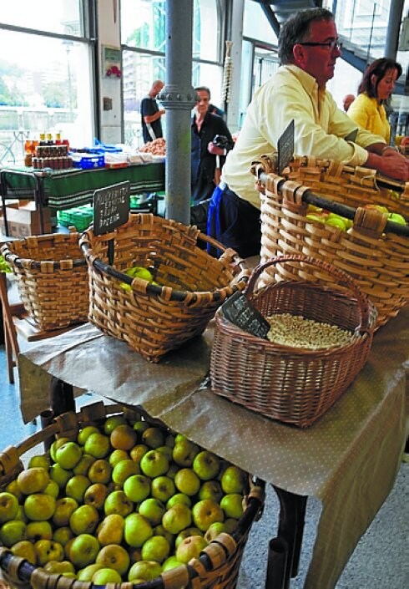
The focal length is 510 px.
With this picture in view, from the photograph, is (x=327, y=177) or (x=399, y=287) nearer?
(x=399, y=287)

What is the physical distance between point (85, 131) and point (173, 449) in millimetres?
5629

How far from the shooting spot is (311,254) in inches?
43.2

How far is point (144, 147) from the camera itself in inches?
186

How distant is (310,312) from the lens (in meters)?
1.16

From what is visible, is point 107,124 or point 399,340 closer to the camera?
point 399,340

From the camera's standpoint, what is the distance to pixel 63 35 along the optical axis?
552 cm

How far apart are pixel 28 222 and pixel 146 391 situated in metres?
2.45

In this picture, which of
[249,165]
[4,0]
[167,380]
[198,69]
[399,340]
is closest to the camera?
[167,380]

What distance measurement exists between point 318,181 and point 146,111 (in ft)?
14.6

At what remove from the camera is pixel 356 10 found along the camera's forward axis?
8805 millimetres

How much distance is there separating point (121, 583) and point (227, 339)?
43 cm

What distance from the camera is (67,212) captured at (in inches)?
152

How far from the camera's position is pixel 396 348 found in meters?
1.20

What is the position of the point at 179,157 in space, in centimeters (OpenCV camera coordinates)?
(-9, -50, 186)

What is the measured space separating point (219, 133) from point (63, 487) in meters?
3.89

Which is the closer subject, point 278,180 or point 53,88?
point 278,180

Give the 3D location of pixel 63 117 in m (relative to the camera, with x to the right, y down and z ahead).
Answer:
(-1.64, -2.06, 5.94)

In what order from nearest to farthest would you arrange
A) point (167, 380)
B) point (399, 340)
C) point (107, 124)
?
1. point (167, 380)
2. point (399, 340)
3. point (107, 124)

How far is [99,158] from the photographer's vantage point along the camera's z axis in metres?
3.80

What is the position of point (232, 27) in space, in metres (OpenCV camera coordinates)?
(0.43, -4.09, 7.84)

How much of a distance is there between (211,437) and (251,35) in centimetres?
888

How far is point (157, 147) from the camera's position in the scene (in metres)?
4.59
